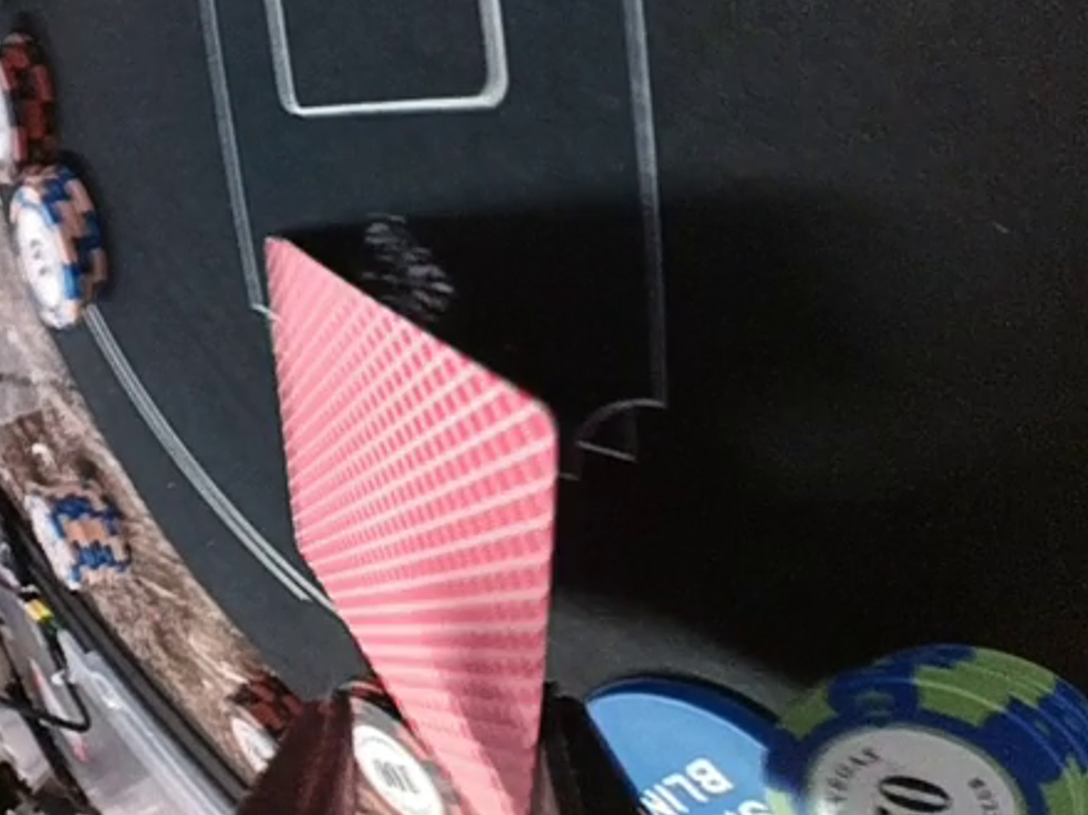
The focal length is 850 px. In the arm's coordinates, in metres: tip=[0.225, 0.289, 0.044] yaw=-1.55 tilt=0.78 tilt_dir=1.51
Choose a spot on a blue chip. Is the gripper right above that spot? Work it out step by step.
Blue chip: pixel (690, 741)
Where the gripper would land: (470, 711)
Error right in the picture ≈ 0.020 m
Error up in the picture ≈ -0.012 m
Picture right, in the arm's axes = (cos(yaw), sin(yaw)) = (cos(-1.55), sin(-1.55)) = (0.021, -1.000)
Picture up, in the arm's axes = (-sin(yaw), cos(yaw)) = (1.000, 0.021)
Move = error right × picture right + error up × picture up = 0.020 × (0.021, -1.000) + (-0.012) × (1.000, 0.021) = (-0.012, -0.020) m
New position = tip + move = (0.225, 0.289) + (-0.012, -0.020) = (0.213, 0.269) m
Length of the move = √((-0.012)² + (-0.020)²) = 0.023 m
Lined up (within 0.02 m)? 0.023 ≥ 0.02, so no
